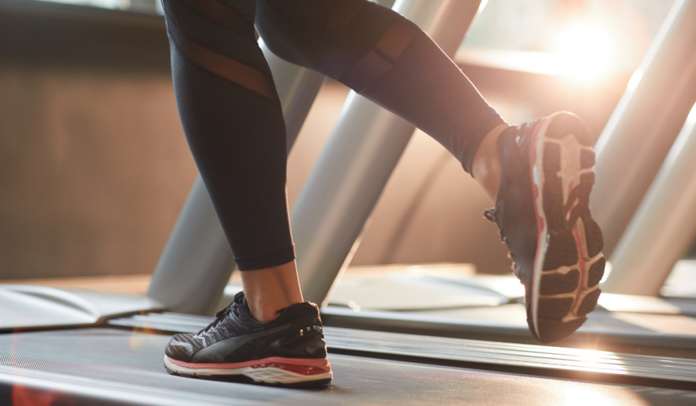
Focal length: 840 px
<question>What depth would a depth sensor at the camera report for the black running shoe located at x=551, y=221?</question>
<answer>Close to 97.5 centimeters.</answer>
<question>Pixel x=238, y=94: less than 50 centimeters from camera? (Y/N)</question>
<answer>N</answer>
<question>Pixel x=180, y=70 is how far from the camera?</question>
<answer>Estimated at 102.5 centimeters.</answer>
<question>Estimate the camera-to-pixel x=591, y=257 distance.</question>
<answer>Looks like 99.6 centimeters.</answer>
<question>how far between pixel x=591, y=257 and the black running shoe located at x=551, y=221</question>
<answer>They're about 7.2 centimeters apart.</answer>
